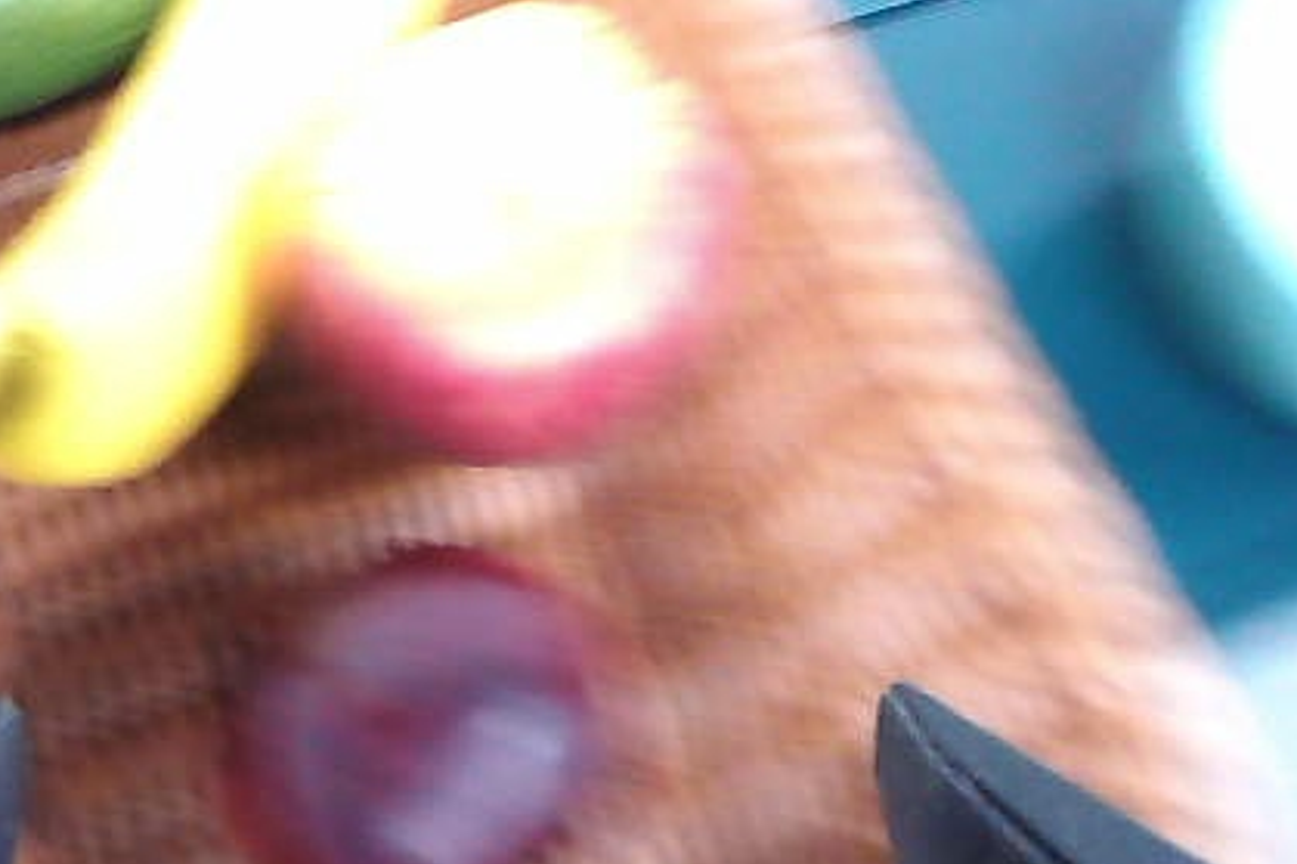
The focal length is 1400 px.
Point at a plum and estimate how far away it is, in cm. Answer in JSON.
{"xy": [416, 741], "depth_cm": 18.5}
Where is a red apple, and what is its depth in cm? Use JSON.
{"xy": [512, 240], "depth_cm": 20.5}
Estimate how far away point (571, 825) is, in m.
0.19
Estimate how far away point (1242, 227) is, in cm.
26.9
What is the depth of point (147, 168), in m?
0.22
